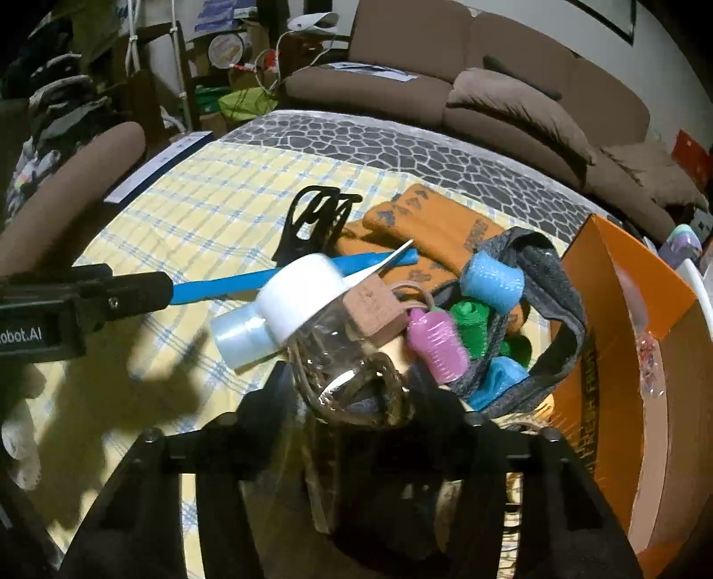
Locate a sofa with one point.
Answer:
(416,41)

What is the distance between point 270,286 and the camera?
120 millimetres

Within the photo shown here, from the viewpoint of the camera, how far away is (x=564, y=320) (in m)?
0.107

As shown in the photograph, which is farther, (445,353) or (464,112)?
(464,112)

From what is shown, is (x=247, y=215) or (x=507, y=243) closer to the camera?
(x=507, y=243)

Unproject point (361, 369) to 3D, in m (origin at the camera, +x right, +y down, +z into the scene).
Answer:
(0.004, 0.030, 0.108)

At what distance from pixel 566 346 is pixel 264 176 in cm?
32.5

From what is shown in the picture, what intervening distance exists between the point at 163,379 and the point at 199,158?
327 mm

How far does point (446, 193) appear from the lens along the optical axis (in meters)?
0.288

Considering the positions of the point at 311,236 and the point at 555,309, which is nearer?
the point at 555,309

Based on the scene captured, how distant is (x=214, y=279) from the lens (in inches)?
7.74

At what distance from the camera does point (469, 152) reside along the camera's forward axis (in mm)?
381

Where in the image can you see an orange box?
(624,312)

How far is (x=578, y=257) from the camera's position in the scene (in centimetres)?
17.0

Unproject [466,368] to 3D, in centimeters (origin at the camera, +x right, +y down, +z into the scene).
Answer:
(5.4, 3.4, 11.7)

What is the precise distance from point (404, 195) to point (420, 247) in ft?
0.211

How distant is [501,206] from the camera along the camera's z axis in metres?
0.293

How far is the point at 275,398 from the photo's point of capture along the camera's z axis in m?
0.086

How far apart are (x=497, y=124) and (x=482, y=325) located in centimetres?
84.9

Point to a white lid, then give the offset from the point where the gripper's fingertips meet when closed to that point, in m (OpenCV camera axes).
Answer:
(303, 290), offset (-0.021, -0.039, -0.014)

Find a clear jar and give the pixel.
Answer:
(339, 352)
